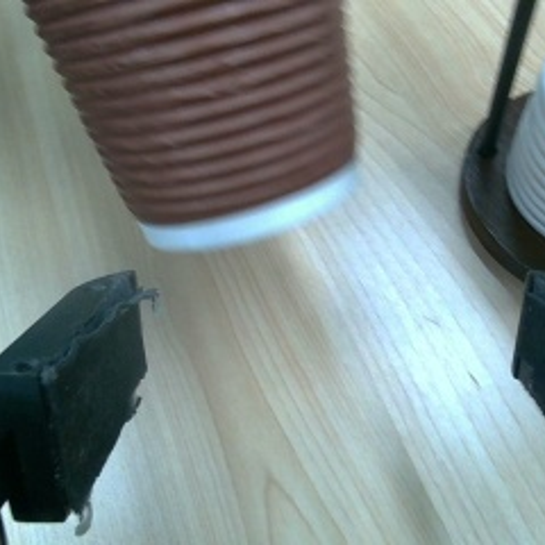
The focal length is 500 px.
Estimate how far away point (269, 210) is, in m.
0.108
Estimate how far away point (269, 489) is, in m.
0.167
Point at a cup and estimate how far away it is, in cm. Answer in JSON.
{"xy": [207, 82], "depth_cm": 9.2}
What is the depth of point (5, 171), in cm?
25.5
